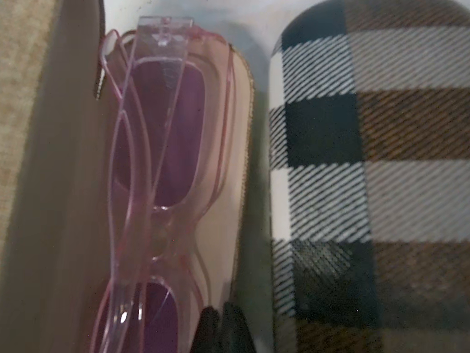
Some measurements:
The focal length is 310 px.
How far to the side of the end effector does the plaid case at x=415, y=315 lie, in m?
From here, 0.041 m right.
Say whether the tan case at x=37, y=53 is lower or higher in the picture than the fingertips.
In the picture, the tan case at x=37, y=53 appears higher than the fingertips.
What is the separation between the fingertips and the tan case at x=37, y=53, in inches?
I'd put it at 3.3 in.
